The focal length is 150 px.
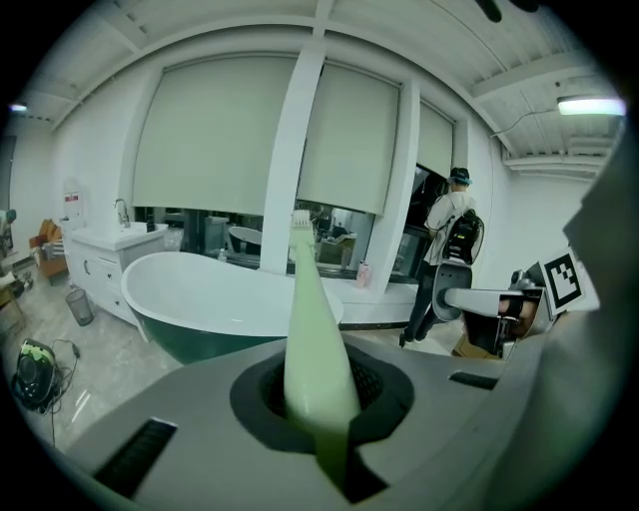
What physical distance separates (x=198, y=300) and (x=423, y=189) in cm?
238.3

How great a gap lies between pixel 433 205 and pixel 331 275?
1.14 meters

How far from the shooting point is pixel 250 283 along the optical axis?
1.05 meters

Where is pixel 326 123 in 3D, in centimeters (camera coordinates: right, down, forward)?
(6.2, -109.0, 99.3)

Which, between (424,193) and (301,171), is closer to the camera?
(301,171)

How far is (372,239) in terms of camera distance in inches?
55.31

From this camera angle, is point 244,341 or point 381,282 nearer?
point 244,341

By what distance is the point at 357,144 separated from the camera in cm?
107.2

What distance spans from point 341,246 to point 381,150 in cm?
99.8

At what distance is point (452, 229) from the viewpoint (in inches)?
34.31

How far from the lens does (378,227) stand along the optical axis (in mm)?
1327

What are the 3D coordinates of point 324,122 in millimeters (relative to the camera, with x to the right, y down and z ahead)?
(45, -1097, 988)

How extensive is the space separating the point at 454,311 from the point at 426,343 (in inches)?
24.24

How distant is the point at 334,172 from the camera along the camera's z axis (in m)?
1.12

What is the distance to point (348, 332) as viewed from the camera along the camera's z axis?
1330 millimetres

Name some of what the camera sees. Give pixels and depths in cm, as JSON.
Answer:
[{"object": "person", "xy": [445, 228], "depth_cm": 91.5}]

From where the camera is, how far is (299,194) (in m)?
1.14

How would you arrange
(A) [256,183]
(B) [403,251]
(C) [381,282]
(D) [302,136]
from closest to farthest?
(D) [302,136]
(A) [256,183]
(C) [381,282]
(B) [403,251]
